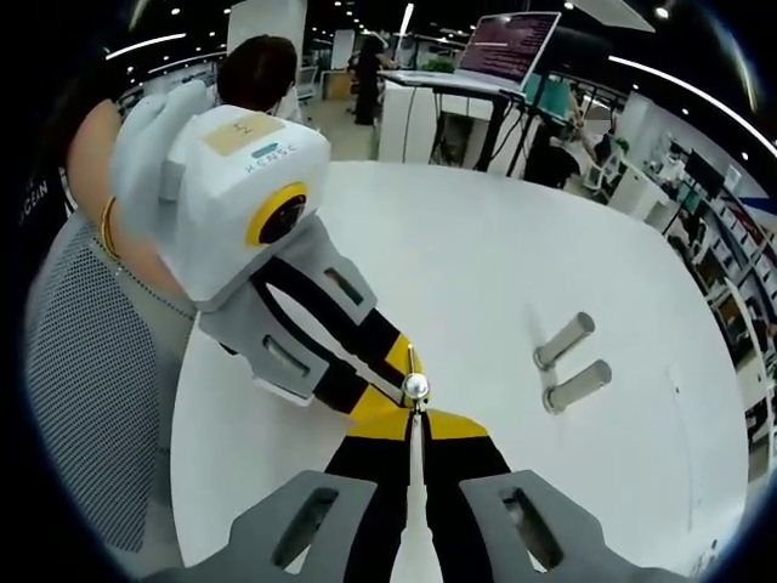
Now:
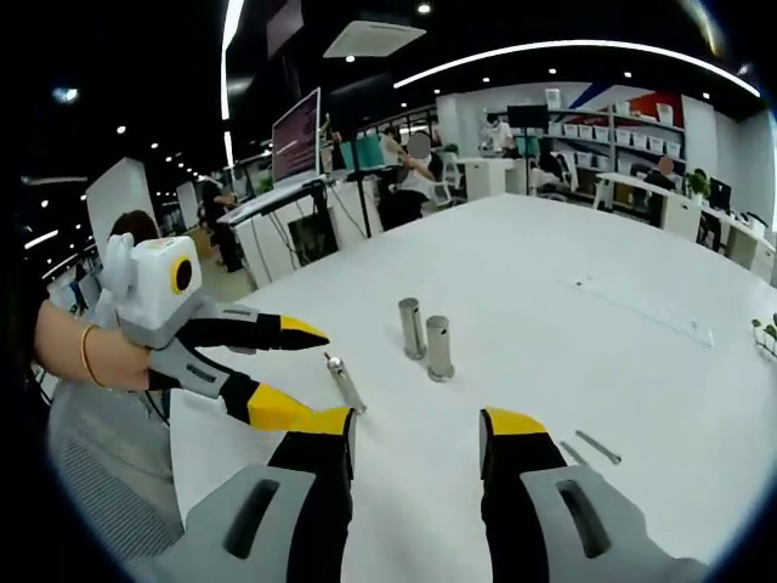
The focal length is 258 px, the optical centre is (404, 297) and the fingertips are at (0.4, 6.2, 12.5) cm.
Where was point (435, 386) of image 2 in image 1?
[543, 413]
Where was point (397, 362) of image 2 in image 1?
[521, 359]
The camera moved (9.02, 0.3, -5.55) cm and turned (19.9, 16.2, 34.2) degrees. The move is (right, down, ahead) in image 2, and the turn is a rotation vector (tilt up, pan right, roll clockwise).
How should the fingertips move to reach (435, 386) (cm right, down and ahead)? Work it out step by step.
Same point in image 1: (543, 413)
Lens distortion: too large to triangulate
Depth by eye: about 23.2 cm
Right of the camera: about 2.9 cm
Down from the camera: about 8.5 cm
Offset = (right, down, depth) - fingertips = (2.9, 8.5, 23.2) - (0.4, 6.2, 12.5) = (2.5, 2.3, 10.7) cm
Between the fingers? no
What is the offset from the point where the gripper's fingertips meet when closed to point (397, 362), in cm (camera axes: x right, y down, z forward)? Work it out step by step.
Same point in image 1: (521, 359)
Lens distortion: too large to triangulate
Depth by eye: about 26.6 cm
Right of the camera: about -0.7 cm
Down from the camera: about 6.9 cm
Offset = (right, down, depth) - fingertips = (-0.7, 6.9, 26.6) - (0.4, 6.2, 12.5) = (-1.1, 0.7, 14.1) cm
Between the fingers? no
